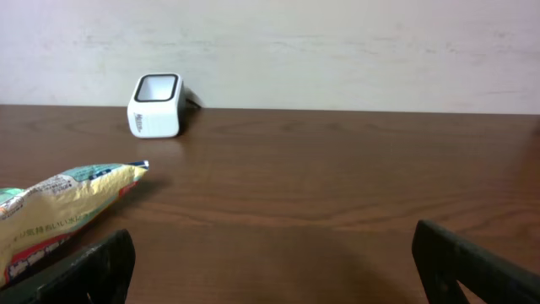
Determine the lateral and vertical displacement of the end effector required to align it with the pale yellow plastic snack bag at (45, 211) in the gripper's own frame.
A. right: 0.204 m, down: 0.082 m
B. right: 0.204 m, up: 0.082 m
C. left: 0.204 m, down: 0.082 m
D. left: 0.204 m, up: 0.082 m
C.

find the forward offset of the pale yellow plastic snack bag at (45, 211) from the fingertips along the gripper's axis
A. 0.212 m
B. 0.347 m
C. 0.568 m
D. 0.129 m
D.

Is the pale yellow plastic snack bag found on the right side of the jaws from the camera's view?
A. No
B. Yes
A.

